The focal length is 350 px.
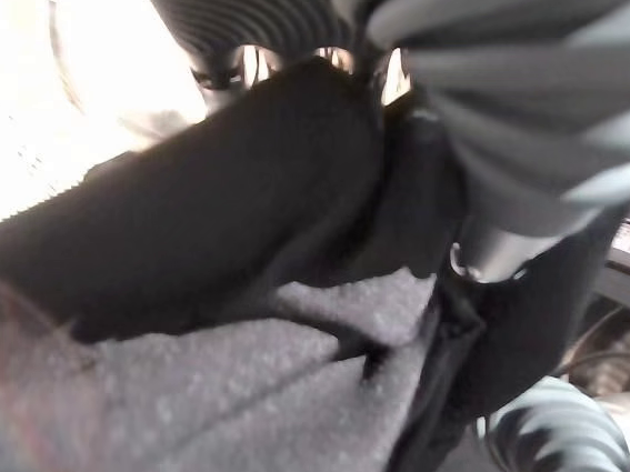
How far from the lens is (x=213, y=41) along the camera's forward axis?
0.07 m

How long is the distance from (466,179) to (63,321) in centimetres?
6.6

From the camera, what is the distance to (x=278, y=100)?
71 mm

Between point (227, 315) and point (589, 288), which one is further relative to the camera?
point (589, 288)

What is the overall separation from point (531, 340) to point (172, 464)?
8.5 cm

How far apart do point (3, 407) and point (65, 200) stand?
0.090 ft

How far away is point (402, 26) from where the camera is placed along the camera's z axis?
45 millimetres

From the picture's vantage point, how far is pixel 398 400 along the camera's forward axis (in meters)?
0.07

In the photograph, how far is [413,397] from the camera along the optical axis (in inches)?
2.92

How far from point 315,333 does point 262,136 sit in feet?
0.13

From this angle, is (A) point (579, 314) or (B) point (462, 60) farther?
(A) point (579, 314)

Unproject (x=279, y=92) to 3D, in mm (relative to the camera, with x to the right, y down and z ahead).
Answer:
(-7, -29, 71)

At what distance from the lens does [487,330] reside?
8.8 centimetres

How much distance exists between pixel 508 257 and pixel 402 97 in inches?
1.97

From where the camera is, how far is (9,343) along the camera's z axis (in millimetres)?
43

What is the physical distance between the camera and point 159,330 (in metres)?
0.05

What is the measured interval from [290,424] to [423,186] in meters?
0.05

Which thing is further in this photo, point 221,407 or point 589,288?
point 589,288

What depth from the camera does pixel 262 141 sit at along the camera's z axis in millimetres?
68

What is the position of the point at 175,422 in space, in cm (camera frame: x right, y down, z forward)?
(-2.0, 2.7, 4.8)

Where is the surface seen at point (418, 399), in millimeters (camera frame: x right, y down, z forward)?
(23, 37, 78)
